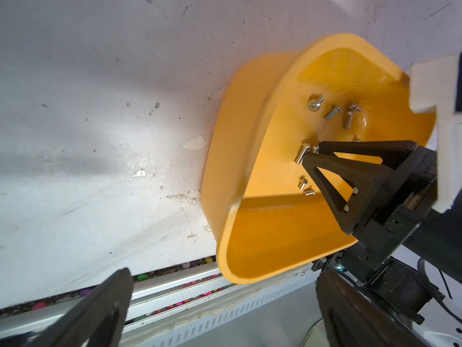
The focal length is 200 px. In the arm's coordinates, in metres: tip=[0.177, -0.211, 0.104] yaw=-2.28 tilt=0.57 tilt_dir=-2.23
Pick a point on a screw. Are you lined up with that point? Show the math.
Screw: pixel (335, 109)
Where the gripper would land: (171, 197)
Gap right in the image ≈ 0.176 m
Gap up in the image ≈ 0.055 m
Image right, in the arm's axes = (cos(yaw), sin(yaw)) = (cos(-2.28), sin(-2.28)) = (-0.651, -0.759)
Image up, in the arm's axes = (-sin(yaw), cos(yaw)) = (0.759, -0.651)
Move = gap right · image right + gap up · image up = 0.176 · (-0.651, -0.759) + 0.055 · (0.759, -0.651) = (-0.073, -0.169) m
Goal = tip + move = (0.177, -0.211) + (-0.073, -0.169) = (0.104, -0.380) m
Length of the move = √((-0.073)² + (-0.169)²) = 0.184 m
Lined up (within 0.02 m)? 0.184 ≥ 0.02, so no
